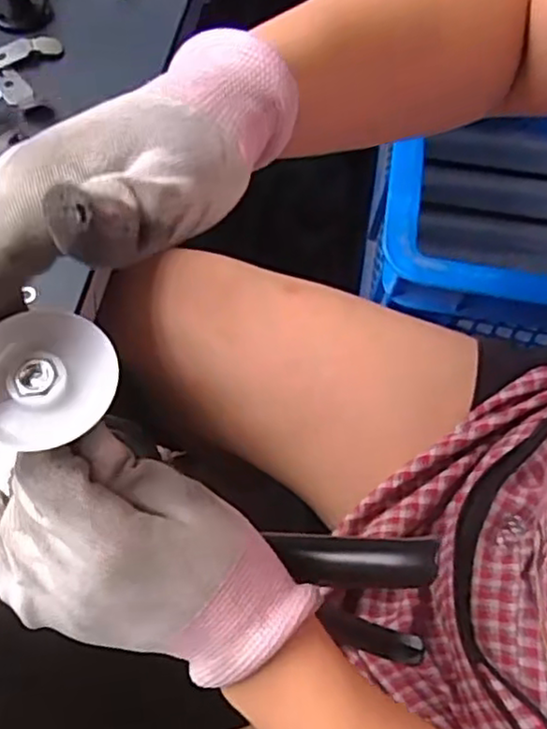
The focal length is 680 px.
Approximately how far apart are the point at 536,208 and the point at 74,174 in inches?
39.15

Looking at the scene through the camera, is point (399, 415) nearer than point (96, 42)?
Yes

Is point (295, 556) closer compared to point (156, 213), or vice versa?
point (156, 213)

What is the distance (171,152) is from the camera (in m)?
0.205

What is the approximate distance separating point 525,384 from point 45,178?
363 mm

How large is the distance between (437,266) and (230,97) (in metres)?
0.313

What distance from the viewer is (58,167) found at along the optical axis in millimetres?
199

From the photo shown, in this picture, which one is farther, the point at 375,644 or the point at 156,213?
the point at 375,644

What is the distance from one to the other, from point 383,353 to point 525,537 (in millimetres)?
160

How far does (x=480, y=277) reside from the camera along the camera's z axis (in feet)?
1.729

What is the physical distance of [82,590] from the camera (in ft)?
0.749

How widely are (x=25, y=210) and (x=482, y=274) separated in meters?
0.401

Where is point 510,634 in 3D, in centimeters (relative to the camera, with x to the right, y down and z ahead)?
(12.1, 14.3, 36.5)

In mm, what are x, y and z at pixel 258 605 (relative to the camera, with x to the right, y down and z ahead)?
(-7, 91, 248)

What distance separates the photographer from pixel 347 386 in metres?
0.471

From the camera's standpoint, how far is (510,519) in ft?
1.288

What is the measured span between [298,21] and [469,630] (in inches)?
11.85

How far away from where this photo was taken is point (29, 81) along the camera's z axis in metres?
0.495

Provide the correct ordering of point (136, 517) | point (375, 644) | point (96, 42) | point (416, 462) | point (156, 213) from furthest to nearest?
1. point (96, 42)
2. point (416, 462)
3. point (375, 644)
4. point (136, 517)
5. point (156, 213)

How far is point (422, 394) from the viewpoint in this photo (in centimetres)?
48.3

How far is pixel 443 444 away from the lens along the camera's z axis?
450mm

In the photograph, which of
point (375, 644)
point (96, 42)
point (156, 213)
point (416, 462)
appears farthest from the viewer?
point (96, 42)

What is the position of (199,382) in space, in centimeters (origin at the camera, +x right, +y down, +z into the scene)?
(-5.5, 1.4, 47.9)
